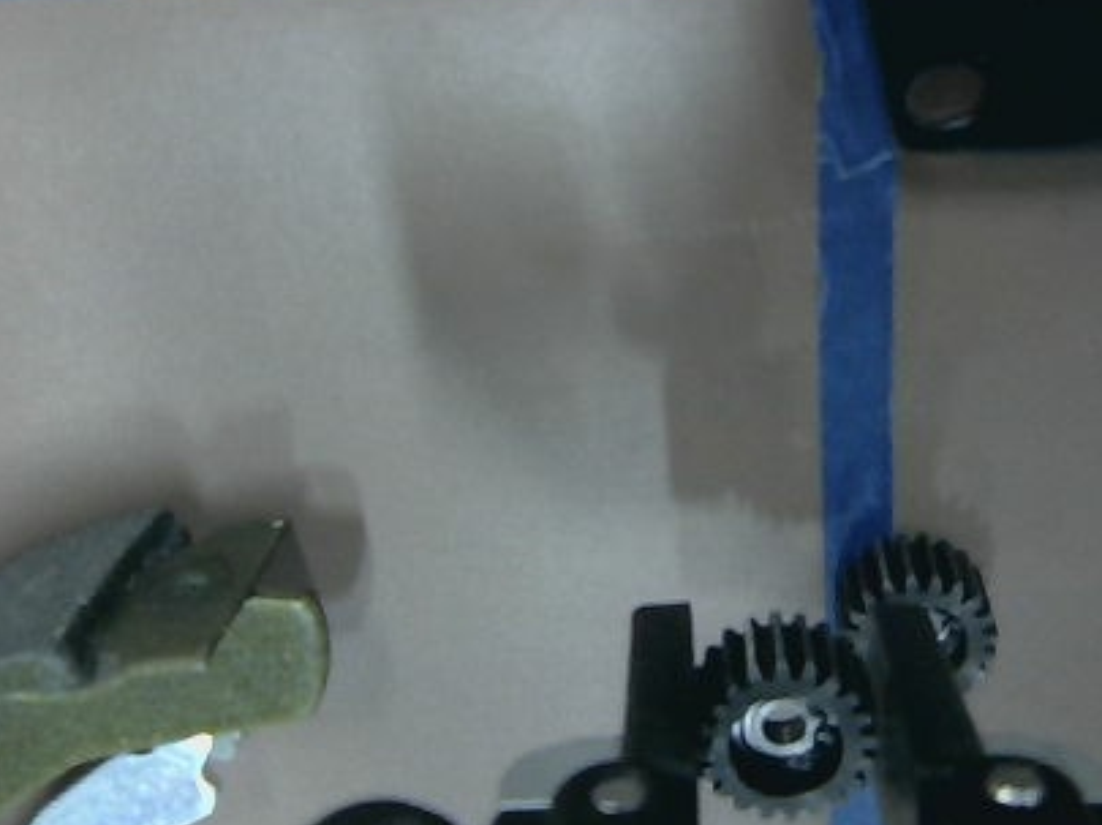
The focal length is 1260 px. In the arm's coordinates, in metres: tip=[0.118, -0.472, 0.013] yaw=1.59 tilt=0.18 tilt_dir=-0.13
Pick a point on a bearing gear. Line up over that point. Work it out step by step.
Bearing gear: pixel (793, 722)
Going straight down, the gripper lands at: (780, 683)
Error right in the picture ~ 0.001 m
Error up in the picture ~ -0.003 m
Picture right, in the arm's axes = (cos(yaw), sin(yaw)) = (cos(1.59), sin(1.59)) = (-0.019, 1.000)
Picture up, in the arm's axes = (-sin(yaw), cos(yaw)) = (-1.000, -0.019)
Move = error right * picture right + error up * picture up = 0.001 * (-0.019, 1.000) + (-0.003) * (-1.000, -0.019) = (0.003, 0.001) m
Goal = tip + move = (0.118, -0.472) + (0.003, 0.001) = (0.121, -0.471) m
Distance to move = sqrt(0.003**2 + 0.001**2) = 0.003 m
Already lined up (within 0.02 m)? 0.003 < 0.02, so yes
